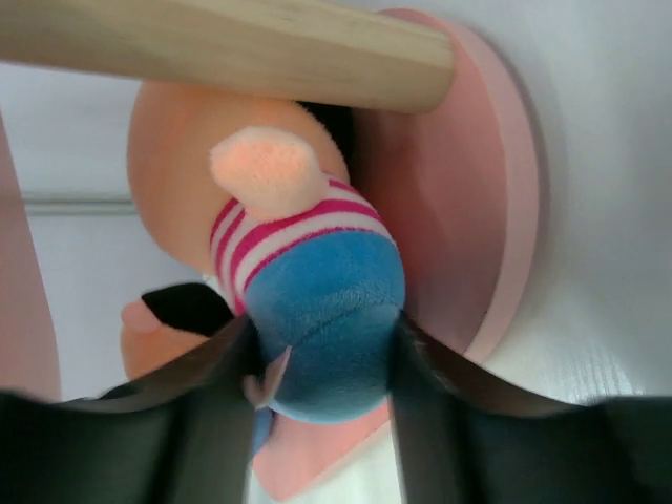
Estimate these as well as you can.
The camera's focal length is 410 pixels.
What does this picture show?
A plush doll in a pink-and-white striped top and blue bottoms sits between dark gripper fingers, with another doll behind it, a pink board and a light wooden rod.
Ranking the spot at [355, 478] and the point near [494, 189] by distance from the camera, which comes out farther?
the spot at [355, 478]
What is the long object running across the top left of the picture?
It is a light tan wooden rod with a rounded end.
For the spot at [260, 69] and the spot at [455, 334], which is farther from the camera?
the spot at [455, 334]
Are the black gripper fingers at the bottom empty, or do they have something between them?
They have something between them.
